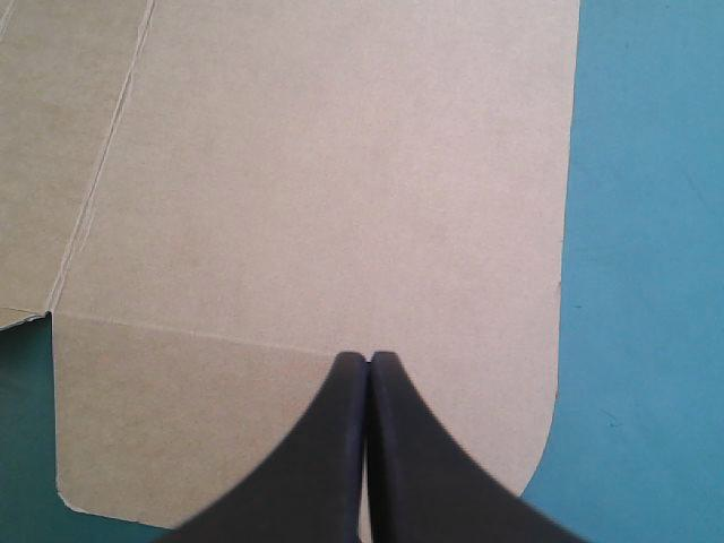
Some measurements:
What is the distance between the camera and the spot at pixel (377, 304), in cm? Roughly is fine.
Answer: Around 32 centimeters.
Distance from camera to the spot at pixel (243, 84): does it exceed 15 centimeters?
Answer: Yes.
The spot at pixel (278, 106) and the spot at pixel (585, 483): which one is nearer to the camera?
Answer: The spot at pixel (585, 483).
If I'm looking through this camera, how far away is the spot at pixel (406, 341), in cm? Roughly is fine.
Answer: Around 31 centimeters.
